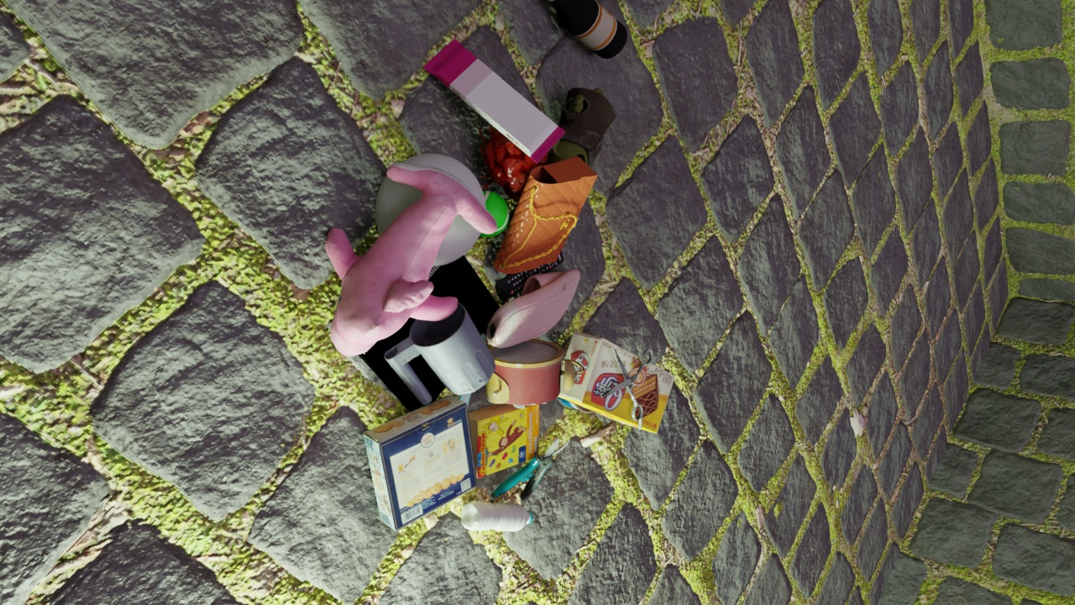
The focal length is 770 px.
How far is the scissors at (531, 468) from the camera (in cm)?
122.4
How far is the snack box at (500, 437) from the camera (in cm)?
118.6
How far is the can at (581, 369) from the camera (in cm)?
130.5
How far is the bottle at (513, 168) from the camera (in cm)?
108.9
